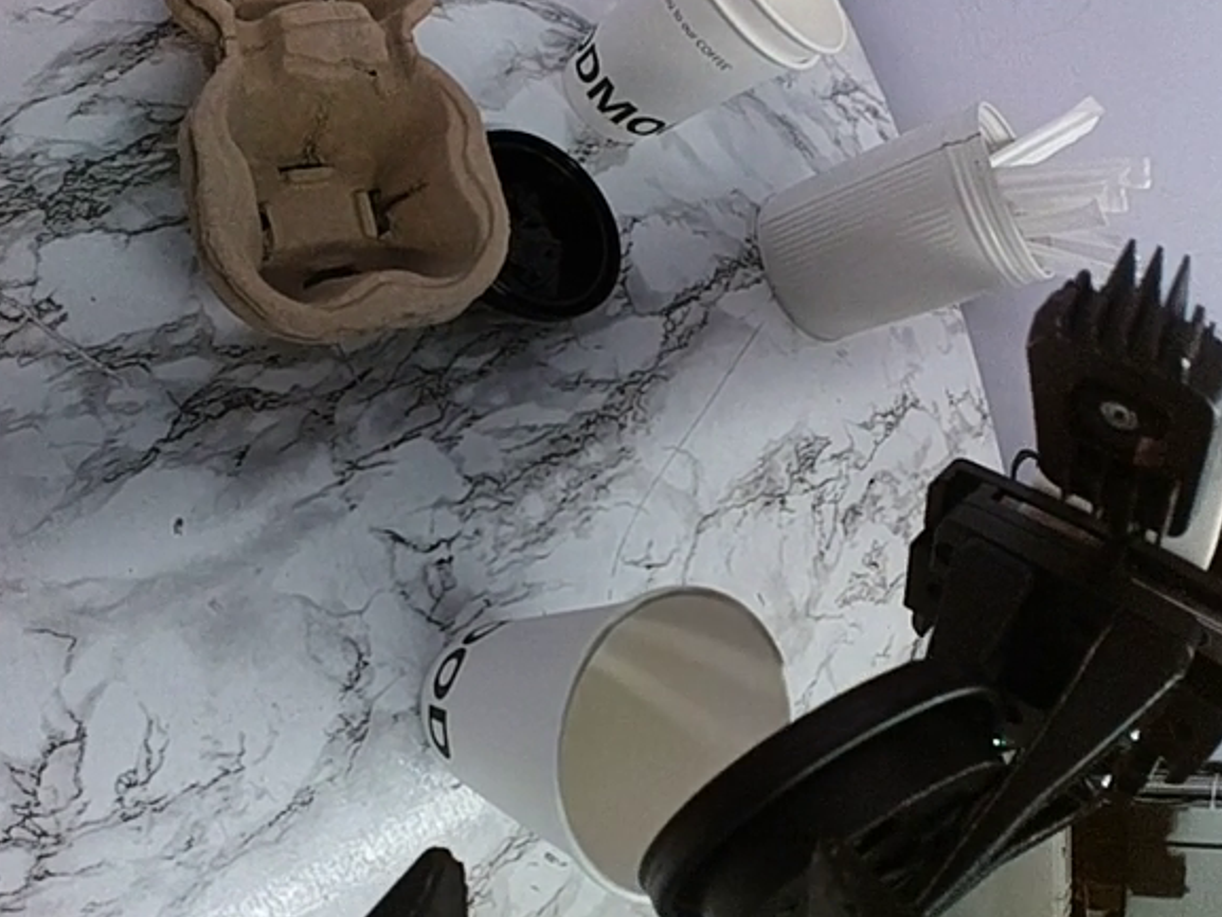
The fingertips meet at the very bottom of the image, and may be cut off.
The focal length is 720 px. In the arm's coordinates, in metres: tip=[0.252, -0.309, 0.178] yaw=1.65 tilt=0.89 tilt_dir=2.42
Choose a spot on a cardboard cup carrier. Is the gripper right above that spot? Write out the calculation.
Cardboard cup carrier: at (331, 168)
Spot straight below the gripper: (309, 722)
Gap right in the picture ≈ -0.012 m (measured in the arm's xy plane; from this camera angle, the point appears right of the landing spot)
Gap up in the picture ≈ 0.196 m
Picture right, in the arm's axes = (cos(yaw), sin(yaw)) = (cos(1.65), sin(1.65)) = (-0.079, 0.997)
Picture up, in the arm's axes = (-sin(yaw), cos(yaw)) = (-0.997, -0.079)
Move = gap right × picture right + gap up × picture up = -0.012 × (-0.079, 0.997) + 0.196 × (-0.997, -0.079) = (-0.194, -0.027) m
Goal = tip + move = (0.252, -0.309) + (-0.194, -0.027) = (0.058, -0.336) m
Length of the move = √((-0.194)² + (-0.027)²) = 0.196 m
Lined up (within 0.02 m)? 0.196 ≥ 0.02, so no
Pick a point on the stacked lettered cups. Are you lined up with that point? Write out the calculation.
Stacked lettered cups: at (702, 39)
Spot straight below the gripper: (309, 722)
Gap right in the picture ≈ 0.111 m
Gap up in the picture ≈ 0.274 m
Picture right, in the arm's axes = (cos(yaw), sin(yaw)) = (cos(1.65), sin(1.65)) = (-0.079, 0.997)
Picture up, in the arm's axes = (-sin(yaw), cos(yaw)) = (-0.997, -0.079)
Move = gap right × picture right + gap up × picture up = 0.111 × (-0.079, 0.997) + 0.274 × (-0.997, -0.079) = (-0.282, 0.089) m
Goal = tip + move = (0.252, -0.309) + (-0.282, 0.089) = (-0.030, -0.220) m
Length of the move = √((-0.282)² + 0.089²) = 0.296 m
Lined up (within 0.02 m)? 0.296 ≥ 0.02, so no
